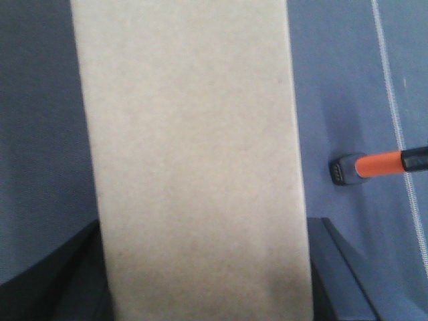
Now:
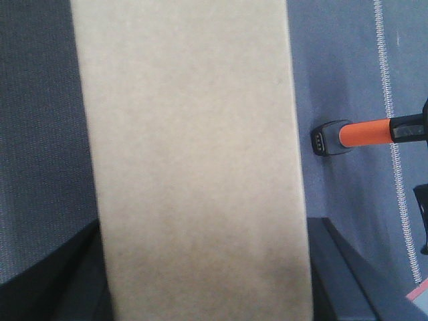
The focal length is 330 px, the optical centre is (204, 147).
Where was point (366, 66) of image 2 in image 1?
[376, 105]
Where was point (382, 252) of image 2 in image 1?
[402, 279]
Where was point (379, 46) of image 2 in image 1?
[387, 87]
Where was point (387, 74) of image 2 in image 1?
[397, 112]
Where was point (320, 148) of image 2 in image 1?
[339, 178]
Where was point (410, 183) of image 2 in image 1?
[426, 213]
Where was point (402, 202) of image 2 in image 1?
[419, 230]
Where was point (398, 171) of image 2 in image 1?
[414, 202]
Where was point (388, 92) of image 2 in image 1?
[399, 129]
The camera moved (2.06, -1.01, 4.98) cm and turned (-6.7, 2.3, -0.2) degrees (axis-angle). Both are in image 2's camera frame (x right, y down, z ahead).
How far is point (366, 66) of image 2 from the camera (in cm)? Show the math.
In image 1: (376, 105)
Lens distortion: small
Corrected for the turn = (376, 105) rotated by (6.7, -2.3, 0.2) degrees = (363, 67)
Shift in x = 363 - 366 = -3 px, too small to triangulate
Depth by eye ≈ 46.3 cm
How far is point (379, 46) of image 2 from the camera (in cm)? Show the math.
In image 1: (387, 87)
Lens distortion: small
Corrected for the turn = (387, 87) rotated by (6.7, -2.3, 0.2) degrees = (375, 48)
Shift in x = 375 - 379 = -4 px, too small to triangulate
Depth by eye ≈ 48.7 cm
